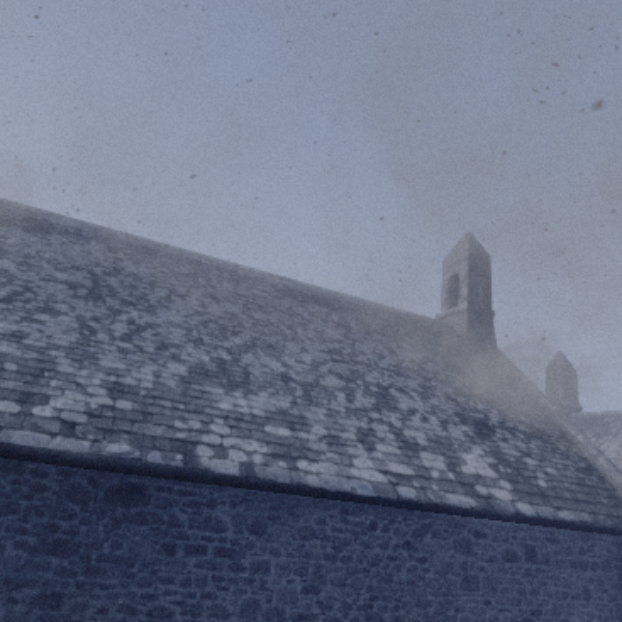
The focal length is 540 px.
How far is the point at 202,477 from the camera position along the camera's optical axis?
31.3 ft

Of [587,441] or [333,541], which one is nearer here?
[333,541]

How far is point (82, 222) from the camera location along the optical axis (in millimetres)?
16013

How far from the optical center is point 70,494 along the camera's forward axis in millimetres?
8884

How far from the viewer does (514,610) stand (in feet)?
38.0

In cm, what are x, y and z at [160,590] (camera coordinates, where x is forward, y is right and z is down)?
(912, -227, 421)

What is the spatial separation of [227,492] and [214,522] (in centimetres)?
49

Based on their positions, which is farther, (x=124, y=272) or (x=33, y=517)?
(x=124, y=272)

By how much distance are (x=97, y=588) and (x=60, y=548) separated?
82cm

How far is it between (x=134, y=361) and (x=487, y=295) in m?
14.1

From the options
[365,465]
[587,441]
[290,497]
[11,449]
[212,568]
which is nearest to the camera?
[11,449]

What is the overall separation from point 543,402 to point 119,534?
13.1m

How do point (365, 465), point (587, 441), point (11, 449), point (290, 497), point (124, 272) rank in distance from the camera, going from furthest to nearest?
point (587, 441) → point (124, 272) → point (365, 465) → point (290, 497) → point (11, 449)

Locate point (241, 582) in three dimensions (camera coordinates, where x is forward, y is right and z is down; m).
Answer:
(9.62, -1.09, 4.35)

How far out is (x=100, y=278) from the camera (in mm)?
13809

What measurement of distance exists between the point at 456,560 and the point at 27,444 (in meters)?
8.11

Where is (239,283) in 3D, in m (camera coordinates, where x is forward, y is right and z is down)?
(16.75, -2.13, -0.91)

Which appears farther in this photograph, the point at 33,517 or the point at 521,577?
the point at 521,577

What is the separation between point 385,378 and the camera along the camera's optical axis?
14817mm

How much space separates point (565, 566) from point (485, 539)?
7.27ft

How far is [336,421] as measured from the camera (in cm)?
1228

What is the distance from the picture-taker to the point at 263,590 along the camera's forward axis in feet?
31.9

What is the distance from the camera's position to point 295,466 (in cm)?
1052
